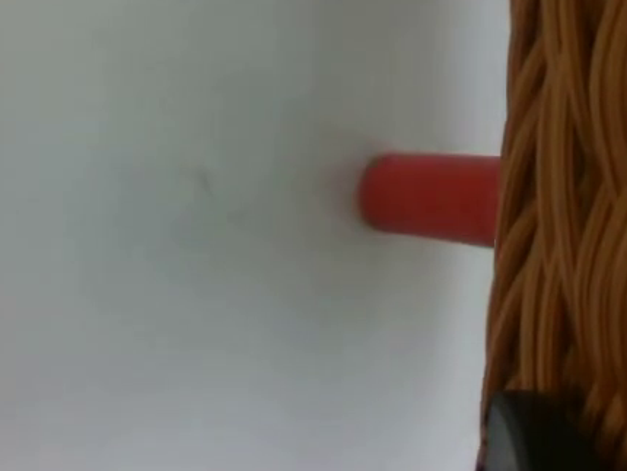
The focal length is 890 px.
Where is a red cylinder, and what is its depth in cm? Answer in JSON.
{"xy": [441, 197], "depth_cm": 28.1}
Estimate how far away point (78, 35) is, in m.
0.259
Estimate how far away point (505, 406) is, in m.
0.126
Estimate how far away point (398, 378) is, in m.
0.328
